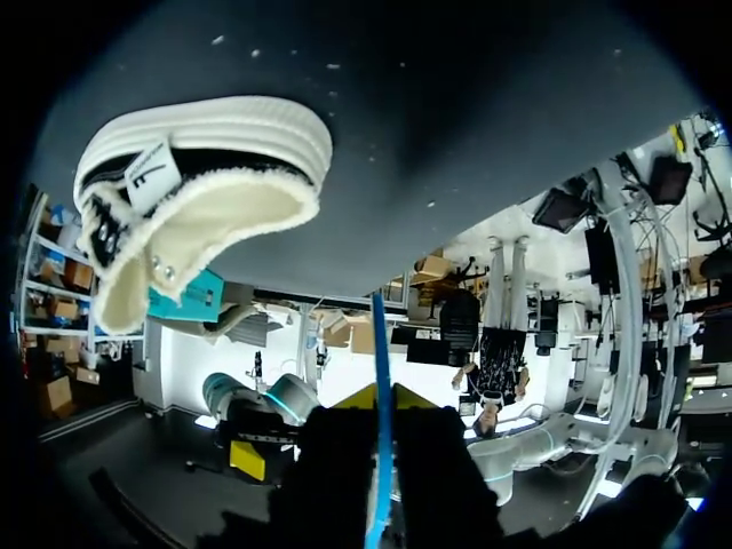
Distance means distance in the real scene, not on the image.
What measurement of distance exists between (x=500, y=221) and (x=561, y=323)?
3.262 meters

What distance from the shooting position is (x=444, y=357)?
2.907 m

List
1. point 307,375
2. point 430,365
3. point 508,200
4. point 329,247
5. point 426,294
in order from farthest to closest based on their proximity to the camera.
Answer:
point 430,365, point 426,294, point 307,375, point 329,247, point 508,200

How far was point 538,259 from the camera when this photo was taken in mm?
2117

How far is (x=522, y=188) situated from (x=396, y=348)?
3.228 meters

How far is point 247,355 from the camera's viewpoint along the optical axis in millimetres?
2942

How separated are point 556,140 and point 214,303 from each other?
0.834m

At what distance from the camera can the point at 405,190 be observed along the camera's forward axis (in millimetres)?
171

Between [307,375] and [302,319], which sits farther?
[307,375]

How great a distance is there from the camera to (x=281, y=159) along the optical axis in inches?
3.64

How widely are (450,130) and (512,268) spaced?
198.5 cm

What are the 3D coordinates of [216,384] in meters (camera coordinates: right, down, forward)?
(-0.287, 0.161, 0.322)

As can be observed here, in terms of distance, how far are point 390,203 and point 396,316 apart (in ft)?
4.501

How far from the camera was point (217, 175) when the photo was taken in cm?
7.9

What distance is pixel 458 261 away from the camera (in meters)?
2.571

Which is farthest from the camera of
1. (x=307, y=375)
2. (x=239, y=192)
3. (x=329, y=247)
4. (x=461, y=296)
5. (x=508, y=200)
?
(x=461, y=296)

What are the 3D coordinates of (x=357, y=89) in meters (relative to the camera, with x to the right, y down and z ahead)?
(-0.011, -0.096, 0.083)

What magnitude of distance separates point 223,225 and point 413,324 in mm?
2913

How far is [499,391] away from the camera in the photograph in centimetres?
157.5

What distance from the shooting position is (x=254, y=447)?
0.649 feet

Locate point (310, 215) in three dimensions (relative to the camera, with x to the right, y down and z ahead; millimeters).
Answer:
(-40, -43, 127)

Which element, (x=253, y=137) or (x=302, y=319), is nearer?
(x=253, y=137)

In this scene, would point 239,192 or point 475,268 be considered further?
point 475,268
